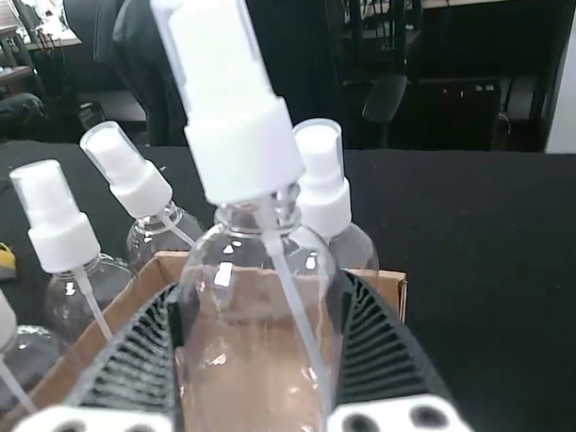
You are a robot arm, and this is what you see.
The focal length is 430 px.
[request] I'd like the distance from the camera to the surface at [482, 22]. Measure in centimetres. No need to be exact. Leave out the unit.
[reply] 136
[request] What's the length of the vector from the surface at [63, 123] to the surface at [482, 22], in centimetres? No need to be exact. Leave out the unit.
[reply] 155
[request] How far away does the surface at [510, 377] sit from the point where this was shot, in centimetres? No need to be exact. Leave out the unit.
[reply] 21
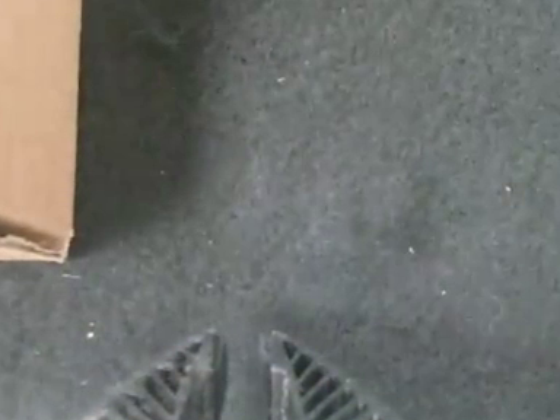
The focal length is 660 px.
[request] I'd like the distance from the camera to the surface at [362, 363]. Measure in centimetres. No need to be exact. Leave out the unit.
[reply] 15
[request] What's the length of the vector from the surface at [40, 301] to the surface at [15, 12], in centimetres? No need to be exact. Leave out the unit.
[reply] 7
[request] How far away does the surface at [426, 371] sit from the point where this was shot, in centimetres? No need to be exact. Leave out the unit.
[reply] 15
